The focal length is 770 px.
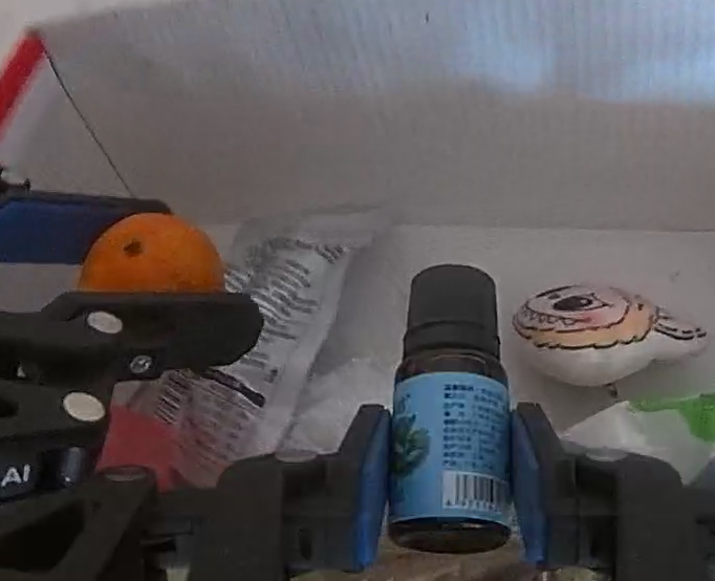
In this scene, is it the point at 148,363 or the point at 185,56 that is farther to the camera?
the point at 185,56

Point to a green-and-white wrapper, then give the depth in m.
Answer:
[689, 426], 0.175 m

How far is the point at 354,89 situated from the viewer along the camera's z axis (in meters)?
0.235

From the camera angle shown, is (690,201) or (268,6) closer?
(268,6)

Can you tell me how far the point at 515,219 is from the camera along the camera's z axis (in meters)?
0.275

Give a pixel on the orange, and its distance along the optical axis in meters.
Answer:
(148, 258), 0.181 meters

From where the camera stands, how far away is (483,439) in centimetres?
13.0

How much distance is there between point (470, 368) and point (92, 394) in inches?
2.63

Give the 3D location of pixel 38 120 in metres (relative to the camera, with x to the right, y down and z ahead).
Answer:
(-0.108, -0.055, 0.242)

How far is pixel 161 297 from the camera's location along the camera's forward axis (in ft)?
0.536

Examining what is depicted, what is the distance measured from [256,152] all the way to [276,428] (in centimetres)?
9.7

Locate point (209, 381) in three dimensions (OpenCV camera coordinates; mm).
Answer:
(-47, 29, 245)

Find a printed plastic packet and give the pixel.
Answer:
[280,299]

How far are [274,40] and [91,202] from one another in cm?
7.5

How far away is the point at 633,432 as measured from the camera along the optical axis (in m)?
0.182

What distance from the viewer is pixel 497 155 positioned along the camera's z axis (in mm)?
248

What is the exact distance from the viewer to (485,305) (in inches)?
6.01

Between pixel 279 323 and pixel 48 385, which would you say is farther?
pixel 279 323

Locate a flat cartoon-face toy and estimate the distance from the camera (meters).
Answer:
[594,331], 0.205 meters

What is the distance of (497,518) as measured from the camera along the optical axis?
0.400ft

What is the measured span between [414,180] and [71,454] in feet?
0.575
